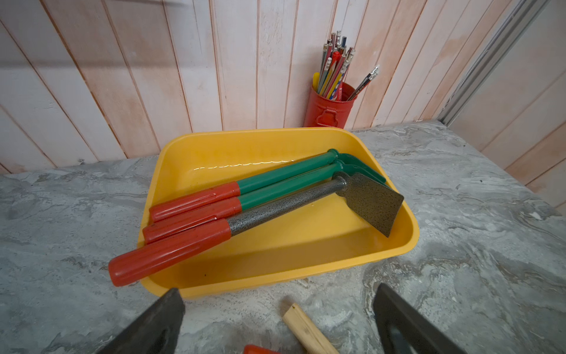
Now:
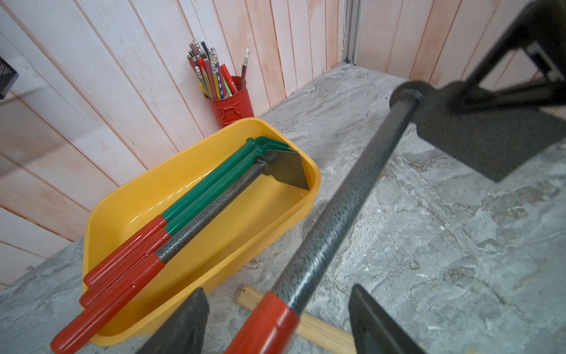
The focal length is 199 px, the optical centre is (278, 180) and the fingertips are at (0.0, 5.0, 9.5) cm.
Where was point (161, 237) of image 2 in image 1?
[233, 206]
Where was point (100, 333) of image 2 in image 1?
[151, 277]
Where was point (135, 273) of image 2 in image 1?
[203, 232]
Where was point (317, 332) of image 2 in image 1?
out of view
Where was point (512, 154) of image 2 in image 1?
out of view
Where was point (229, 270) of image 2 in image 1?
[281, 277]
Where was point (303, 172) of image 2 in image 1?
[393, 217]
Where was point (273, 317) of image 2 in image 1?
out of view
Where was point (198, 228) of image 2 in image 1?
[270, 217]
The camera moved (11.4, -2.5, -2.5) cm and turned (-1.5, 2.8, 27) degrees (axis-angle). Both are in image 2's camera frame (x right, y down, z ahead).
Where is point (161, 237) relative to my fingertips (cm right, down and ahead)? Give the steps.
In image 1: (233, 206)
Lens distortion: small
Corrected for the turn = (233, 206) rotated by (1.5, -2.8, -27) degrees = (239, 221)
Disparity in x = 239 − 161 = 78 px
Pixels from centre = 239 − 278 = -39 px
Depth = (focal length × move right − pixels from centre × move ahead) / disparity = (199 × 11.4 − (-39) × (-2.5)) / 78 = (2268.6 − 97.5) / 78 = 2171.1 / 78 = 27.8 cm
Right of the camera ≈ -16.3 cm
Down from the camera ≈ 7.5 cm
From the fingertips = (right, down, depth) − fingertips = (-16.3, 7.5, 27.8) − (0.0, 5.0, 9.5) = (-16.3, 2.5, 18.3) cm
Is that point where the fingertips would close? no
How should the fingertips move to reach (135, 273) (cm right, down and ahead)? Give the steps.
In image 1: (203, 232)
Lens distortion: small
Corrected for the turn = (203, 232) rotated by (1.5, -2.8, -27) degrees = (224, 258)
Disparity in x = 224 − 135 = 89 px
Pixels from centre = 224 − 278 = -54 px
Depth = (focal length × move right − pixels from centre × move ahead) / disparity = (199 × 11.4 − (-54) × (-2.5)) / 89 = (2268.6 − 135) / 89 = 2133.6 / 89 = 24.0 cm
Right of the camera ≈ -17.3 cm
Down from the camera ≈ 10.5 cm
From the fingertips = (right, down, depth) − fingertips = (-17.3, 10.5, 24.0) − (0.0, 5.0, 9.5) = (-17.3, 5.5, 14.5) cm
Is that point where the fingertips would close? no
